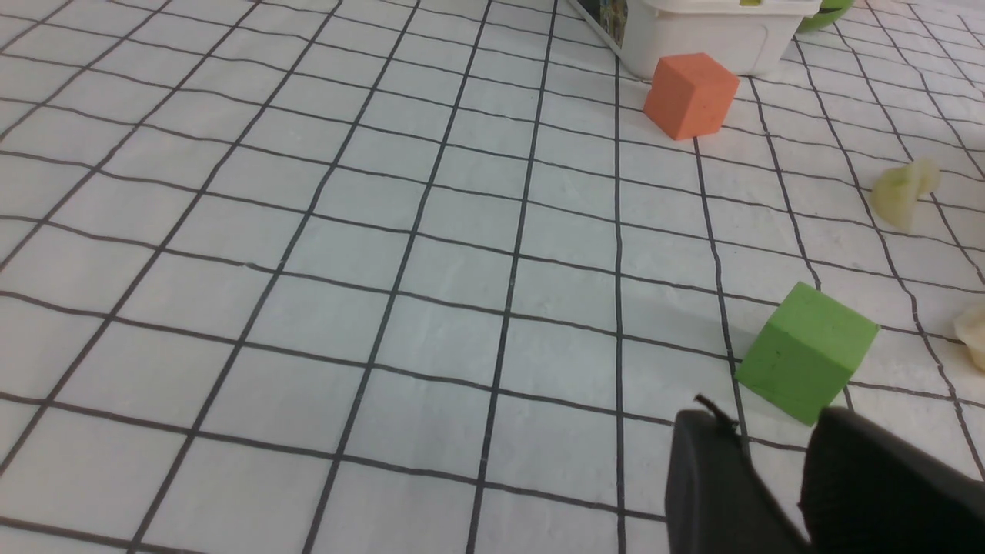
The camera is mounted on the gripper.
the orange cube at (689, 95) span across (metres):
0.048
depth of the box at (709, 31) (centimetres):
44.0
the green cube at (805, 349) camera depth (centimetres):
25.4
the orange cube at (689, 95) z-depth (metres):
0.397
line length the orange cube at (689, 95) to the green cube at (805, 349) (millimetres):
194
